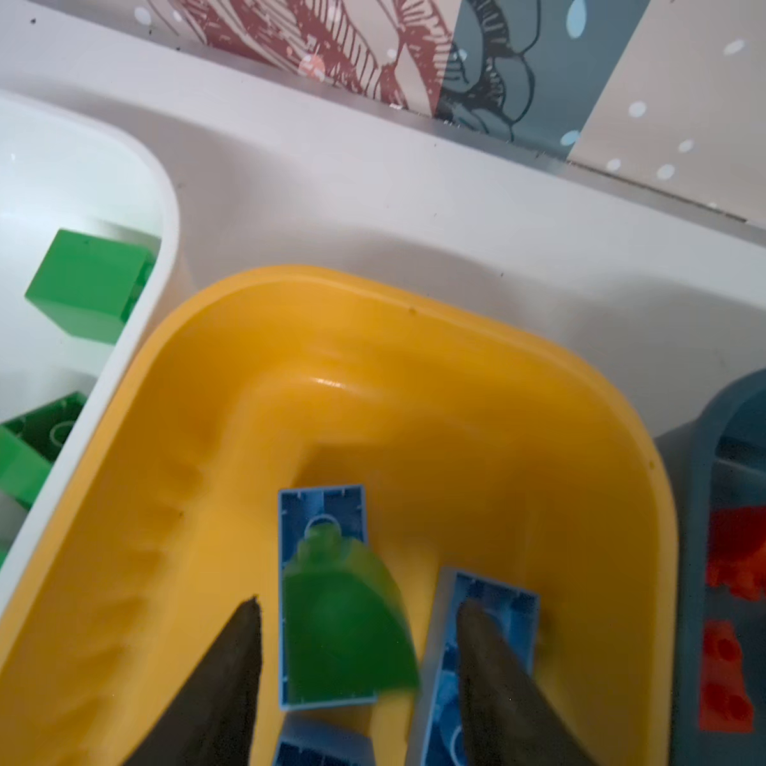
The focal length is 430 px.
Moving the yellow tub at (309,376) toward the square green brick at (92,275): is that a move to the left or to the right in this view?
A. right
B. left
B. left
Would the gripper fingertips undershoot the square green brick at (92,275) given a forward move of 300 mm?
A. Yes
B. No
B. No
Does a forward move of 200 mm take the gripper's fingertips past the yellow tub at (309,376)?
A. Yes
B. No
A. Yes
